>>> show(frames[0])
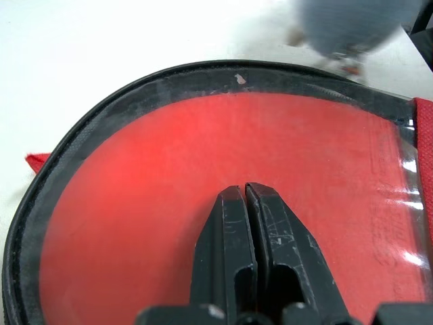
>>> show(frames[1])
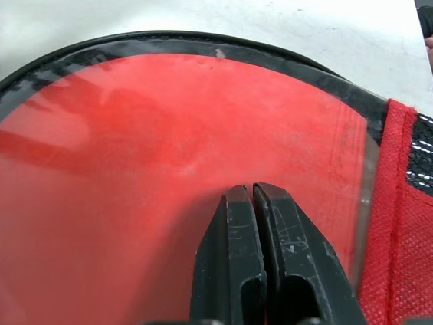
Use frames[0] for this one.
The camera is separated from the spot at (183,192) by 11 cm.
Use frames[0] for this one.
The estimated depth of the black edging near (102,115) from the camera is 13 cm.
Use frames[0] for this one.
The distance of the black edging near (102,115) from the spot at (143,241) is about 7 cm.
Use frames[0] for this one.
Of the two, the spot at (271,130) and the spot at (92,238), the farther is the spot at (271,130).
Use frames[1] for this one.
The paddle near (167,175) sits 11 cm from the camera.
